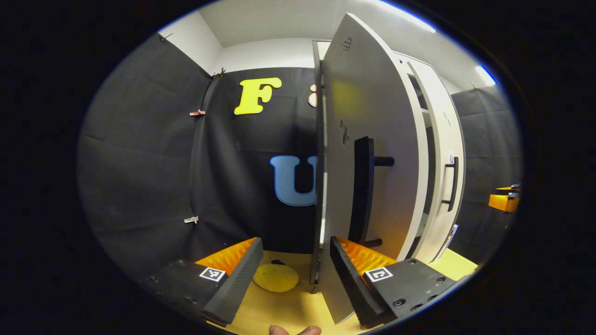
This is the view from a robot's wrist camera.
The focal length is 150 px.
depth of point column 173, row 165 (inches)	23.0
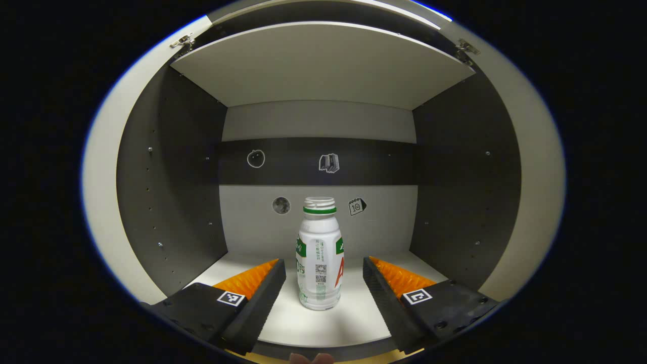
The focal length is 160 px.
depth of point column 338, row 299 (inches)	7.7
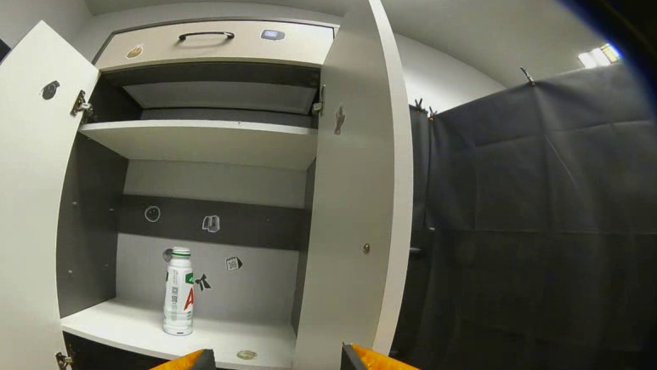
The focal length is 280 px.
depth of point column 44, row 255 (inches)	9.9
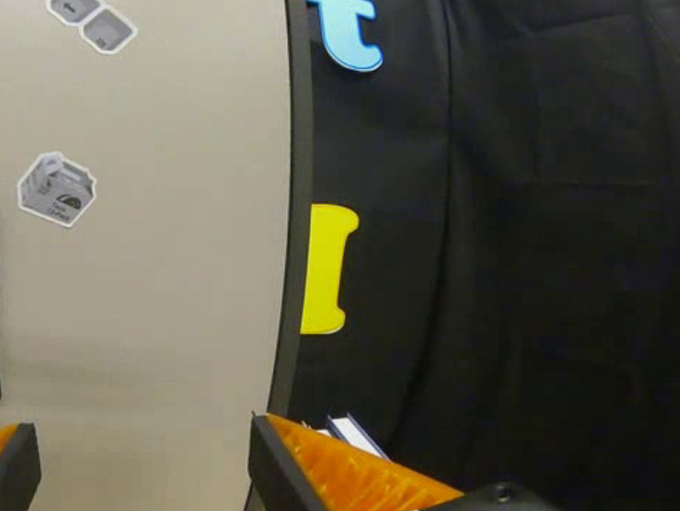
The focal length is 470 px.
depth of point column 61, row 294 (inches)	11.4
